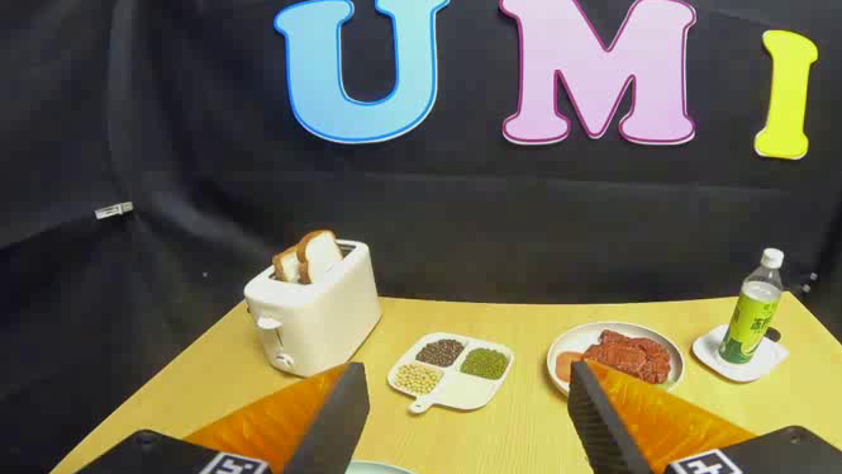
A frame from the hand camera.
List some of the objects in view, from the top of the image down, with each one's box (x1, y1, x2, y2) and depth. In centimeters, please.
- bread slice: [295, 229, 342, 283], 59.7 cm
- white toaster: [244, 240, 381, 376], 51.1 cm
- green plastic bottle: [719, 248, 784, 364], 46.2 cm
- plate of meat: [546, 322, 685, 394], 53.7 cm
- white saucer: [691, 324, 789, 383], 50.8 cm
- white divided dish: [387, 332, 514, 414], 51.5 cm

